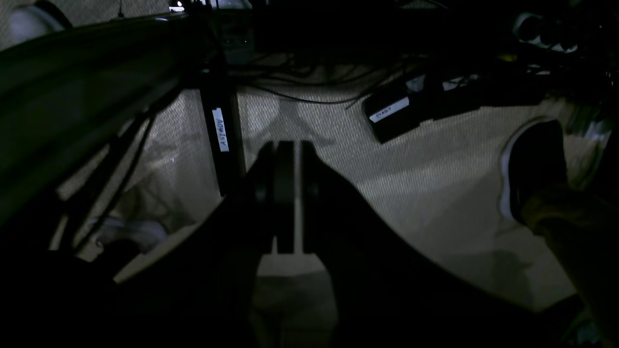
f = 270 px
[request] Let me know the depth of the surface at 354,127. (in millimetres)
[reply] about 484 millimetres
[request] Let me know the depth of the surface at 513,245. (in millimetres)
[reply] about 674 millimetres
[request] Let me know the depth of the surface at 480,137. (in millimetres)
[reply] about 508 millimetres
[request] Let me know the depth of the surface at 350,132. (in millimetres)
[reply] about 488 millimetres
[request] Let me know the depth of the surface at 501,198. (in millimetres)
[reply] about 589 millimetres
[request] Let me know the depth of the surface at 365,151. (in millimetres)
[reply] about 509 millimetres
